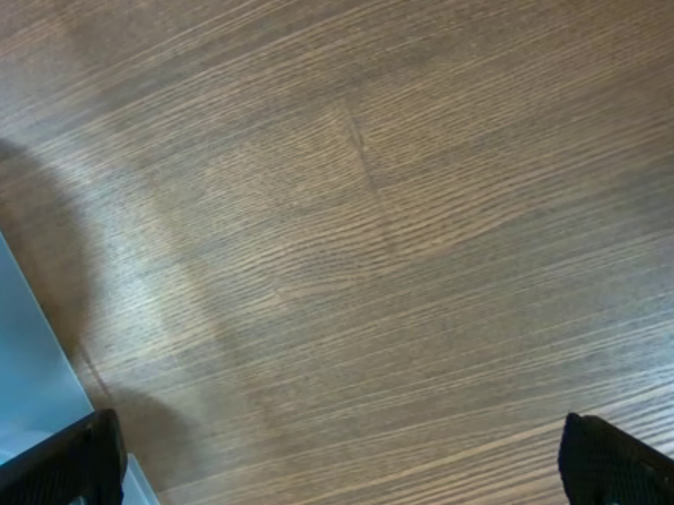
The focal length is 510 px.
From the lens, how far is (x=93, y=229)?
1.059 feet

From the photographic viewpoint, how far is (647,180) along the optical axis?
0.274m

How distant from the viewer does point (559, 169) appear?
28.0 centimetres

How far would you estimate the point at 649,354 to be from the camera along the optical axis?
0.284 metres

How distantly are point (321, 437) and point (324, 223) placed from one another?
0.133 meters

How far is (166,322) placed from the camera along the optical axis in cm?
32.3

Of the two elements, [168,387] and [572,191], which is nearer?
[572,191]

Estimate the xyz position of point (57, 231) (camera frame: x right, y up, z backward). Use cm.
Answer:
(-17.5, 1.3, -32.6)

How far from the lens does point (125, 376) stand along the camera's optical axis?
0.332 meters

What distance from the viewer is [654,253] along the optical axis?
27.7 cm

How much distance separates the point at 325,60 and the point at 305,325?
0.510ft

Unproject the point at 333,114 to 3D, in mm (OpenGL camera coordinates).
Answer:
(-1, 79, -294)

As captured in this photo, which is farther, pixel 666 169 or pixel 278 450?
pixel 278 450

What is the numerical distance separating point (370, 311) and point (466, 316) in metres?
0.056

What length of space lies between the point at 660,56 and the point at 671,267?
0.378 ft

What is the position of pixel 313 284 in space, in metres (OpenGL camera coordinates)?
(-0.014, -0.019, -0.307)

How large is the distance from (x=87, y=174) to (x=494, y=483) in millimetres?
312

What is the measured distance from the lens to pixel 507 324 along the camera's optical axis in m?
0.293

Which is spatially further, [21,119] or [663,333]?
[21,119]

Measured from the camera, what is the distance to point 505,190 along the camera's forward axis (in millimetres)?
285

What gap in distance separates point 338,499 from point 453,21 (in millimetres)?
293
